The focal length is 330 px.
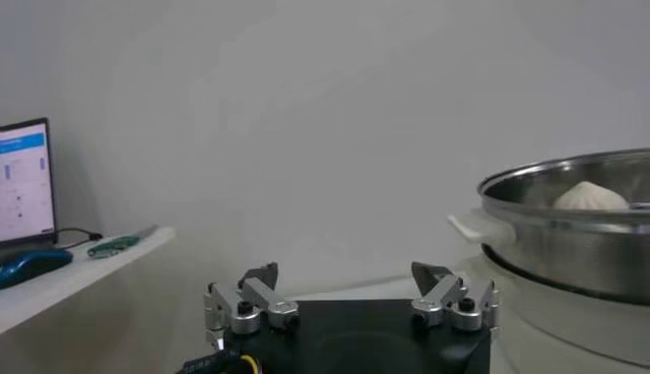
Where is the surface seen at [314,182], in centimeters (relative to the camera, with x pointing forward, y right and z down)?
(68.0, -2.8, -1.6)

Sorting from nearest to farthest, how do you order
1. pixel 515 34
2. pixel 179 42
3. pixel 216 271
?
pixel 515 34, pixel 179 42, pixel 216 271

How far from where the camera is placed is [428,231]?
2.214 feet

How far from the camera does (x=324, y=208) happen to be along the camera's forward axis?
687mm

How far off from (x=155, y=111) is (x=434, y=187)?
0.591 metres

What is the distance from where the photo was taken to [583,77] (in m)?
0.602

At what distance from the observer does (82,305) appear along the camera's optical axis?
0.772 m

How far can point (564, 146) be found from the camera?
62.4 cm

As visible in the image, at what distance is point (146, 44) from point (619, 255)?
0.805 metres

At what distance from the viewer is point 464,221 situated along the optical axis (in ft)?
1.222

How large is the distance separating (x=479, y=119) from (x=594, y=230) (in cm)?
41.9

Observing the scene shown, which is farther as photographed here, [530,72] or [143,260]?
[143,260]

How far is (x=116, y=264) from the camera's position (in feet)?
1.503

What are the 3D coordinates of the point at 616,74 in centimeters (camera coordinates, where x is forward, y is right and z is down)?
(59.6, 52.1, -20.8)

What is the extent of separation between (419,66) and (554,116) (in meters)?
0.266

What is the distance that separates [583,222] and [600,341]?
0.349 feet

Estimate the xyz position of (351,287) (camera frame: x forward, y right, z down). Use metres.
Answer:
(0.707, 0.050, 0.205)

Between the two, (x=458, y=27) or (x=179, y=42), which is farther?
(x=179, y=42)

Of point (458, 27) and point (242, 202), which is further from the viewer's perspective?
point (242, 202)

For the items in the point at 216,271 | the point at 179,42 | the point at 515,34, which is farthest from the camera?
the point at 216,271

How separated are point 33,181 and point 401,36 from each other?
782mm

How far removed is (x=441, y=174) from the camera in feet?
2.144

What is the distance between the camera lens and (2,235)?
666 mm
